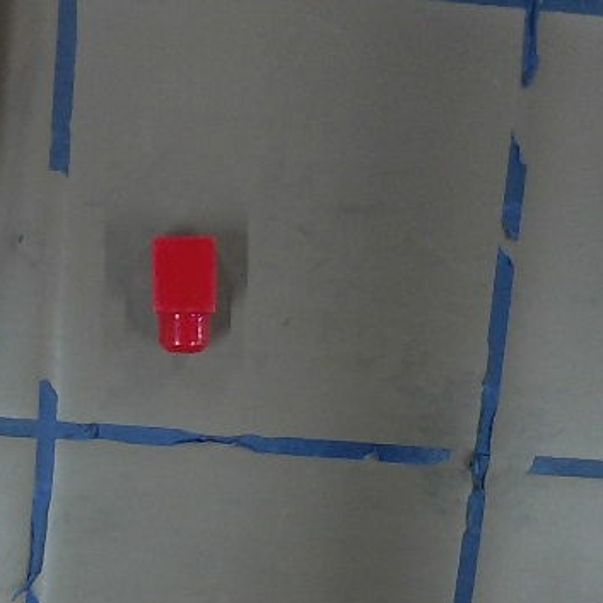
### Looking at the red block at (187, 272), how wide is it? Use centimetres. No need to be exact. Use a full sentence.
The physical width of the red block at (187, 272) comes out to 3 centimeters.

